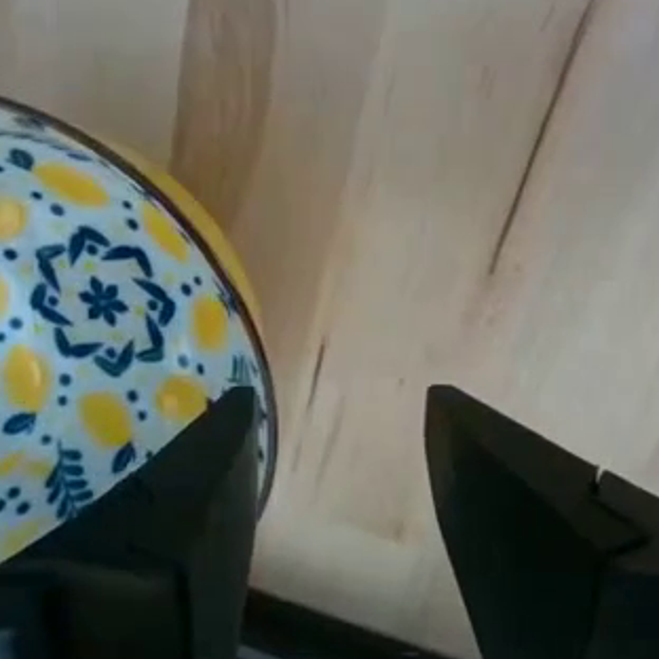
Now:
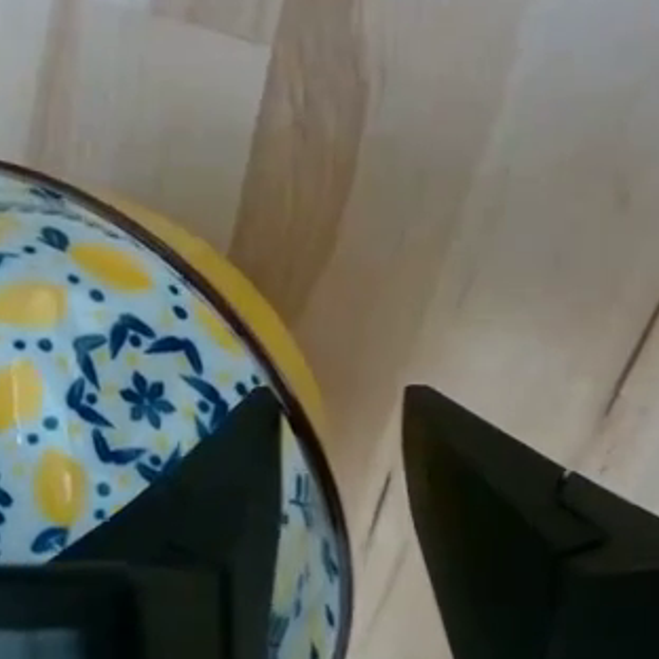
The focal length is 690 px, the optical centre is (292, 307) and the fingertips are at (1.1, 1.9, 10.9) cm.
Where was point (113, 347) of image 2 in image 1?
[71, 255]
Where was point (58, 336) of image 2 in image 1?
[21, 247]
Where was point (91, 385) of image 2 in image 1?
[53, 289]
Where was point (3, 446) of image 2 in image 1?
out of view
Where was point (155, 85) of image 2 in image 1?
[89, 17]
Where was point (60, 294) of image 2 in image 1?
[23, 209]
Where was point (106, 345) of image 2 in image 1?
[65, 253]
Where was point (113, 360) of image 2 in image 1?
[71, 266]
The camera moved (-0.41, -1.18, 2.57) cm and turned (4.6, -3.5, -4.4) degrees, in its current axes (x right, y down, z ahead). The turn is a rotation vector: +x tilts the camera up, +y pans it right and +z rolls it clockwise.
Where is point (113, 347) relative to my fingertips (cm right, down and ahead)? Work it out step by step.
Same point in image 1: (71, 255)
Lens distortion: small
Corrected for the turn = (71, 255) rotated by (-4.6, 3.5, 4.4) degrees = (120, 296)
Shift in y = 296 − 347 = -51 px
Pixels from centre = 296 − 307 = -11 px
Depth = (focal length × move down − pixels from centre × move ahead) / shift = (690 × (-1.18) − (-11) × 2.57) / (-51) = (-814.2 − (-28.27)) / (-51) = -785.93 / (-51) = 15.4 cm
Right of the camera = (x − centre x) × depth / focal length = (113 − 292) × 15.4 / 690 = -4.0 cm
Down from the camera = (y − centre y) × depth / focal length = (347 − 307) × 15.4 / 690 = 0.9 cm
Offset = (right, down, depth) − fingertips = (-4.0, 0.9, 15.4) − (1.1, 1.9, 10.9) = (-5.1, -1.0, 4.5) cm
Is that point where the fingertips would close? no
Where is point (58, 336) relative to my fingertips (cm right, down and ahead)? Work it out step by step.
Same point in image 1: (21, 247)
Lens distortion: small
Corrected for the turn = (21, 247) rotated by (-4.6, 3.5, 4.4) degrees = (73, 285)
Shift in y = 285 − 336 = -51 px
Pixels from centre = 285 − 307 = -22 px
Depth = (focal length × move down − pixels from centre × move ahead) / shift = (690 × (-1.18) − (-22) × 2.57) / (-51) = (-814.2 − (-56.54)) / (-51) = -757.66 / (-51) = 14.9 cm
Right of the camera = (x − centre x) × depth / focal length = (58 − 292) × 14.9 / 690 = -5.1 cm
Down from the camera = (y − centre y) × depth / focal length = (336 − 307) × 14.9 / 690 = 0.6 cm
Offset = (right, down, depth) − fingertips = (-5.1, 0.6, 14.9) − (1.1, 1.9, 10.9) = (-6.2, -1.3, 4.0) cm
Is that point where the fingertips would close? no
